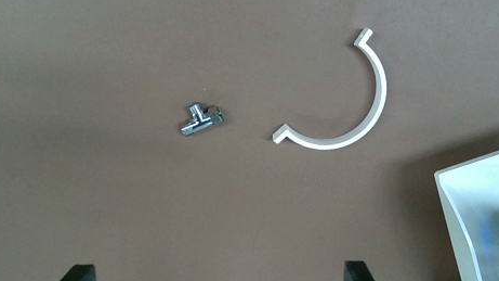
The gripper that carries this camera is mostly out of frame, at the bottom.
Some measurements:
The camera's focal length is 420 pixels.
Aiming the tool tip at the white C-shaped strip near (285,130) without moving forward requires 6 cm to the right and 0 cm up.
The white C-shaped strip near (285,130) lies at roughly 57 cm from the camera.
